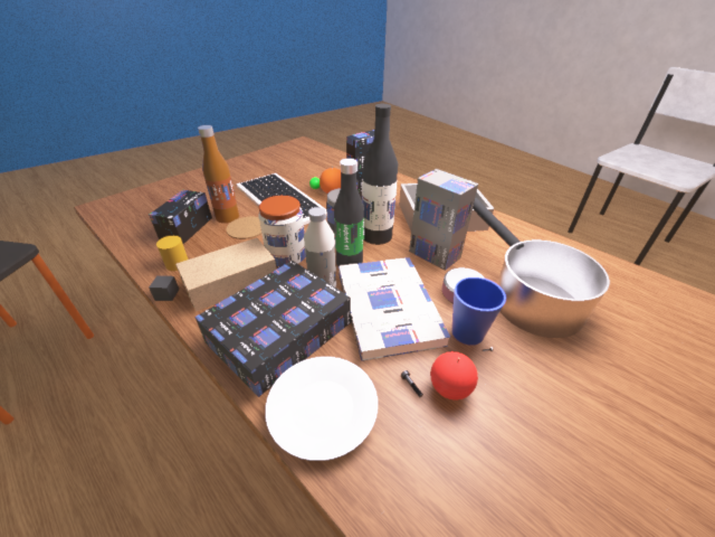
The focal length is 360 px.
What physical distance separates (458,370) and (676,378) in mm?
372

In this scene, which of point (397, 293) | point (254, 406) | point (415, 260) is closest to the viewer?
point (254, 406)

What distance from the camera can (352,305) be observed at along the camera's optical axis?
2.167ft

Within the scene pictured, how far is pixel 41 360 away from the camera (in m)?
1.433

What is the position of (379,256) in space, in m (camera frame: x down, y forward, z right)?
(-0.027, 0.819, 0.050)

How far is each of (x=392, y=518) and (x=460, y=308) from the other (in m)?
0.304

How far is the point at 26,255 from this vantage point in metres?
1.218

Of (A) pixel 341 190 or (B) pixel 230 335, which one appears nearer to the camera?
(B) pixel 230 335

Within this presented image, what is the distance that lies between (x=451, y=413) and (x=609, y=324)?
1.211 feet

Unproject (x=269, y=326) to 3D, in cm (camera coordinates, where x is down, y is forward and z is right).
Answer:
(9.1, 56.7, -13.8)

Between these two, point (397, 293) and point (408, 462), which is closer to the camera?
point (408, 462)

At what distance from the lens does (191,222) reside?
86.5cm

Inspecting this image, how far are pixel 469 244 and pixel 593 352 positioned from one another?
1.133 feet

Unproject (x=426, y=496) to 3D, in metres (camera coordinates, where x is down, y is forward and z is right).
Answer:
(0.279, 0.442, 0.084)

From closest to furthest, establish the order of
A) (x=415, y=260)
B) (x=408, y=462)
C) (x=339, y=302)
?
(x=408, y=462) → (x=339, y=302) → (x=415, y=260)

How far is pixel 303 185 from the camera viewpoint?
1.098 metres

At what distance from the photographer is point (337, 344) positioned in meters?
0.624

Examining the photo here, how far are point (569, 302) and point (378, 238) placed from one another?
414 millimetres

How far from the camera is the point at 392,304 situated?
66.3 cm

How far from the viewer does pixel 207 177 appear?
850 millimetres

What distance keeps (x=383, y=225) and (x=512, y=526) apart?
0.581 m

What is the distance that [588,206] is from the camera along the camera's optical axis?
243.9 cm
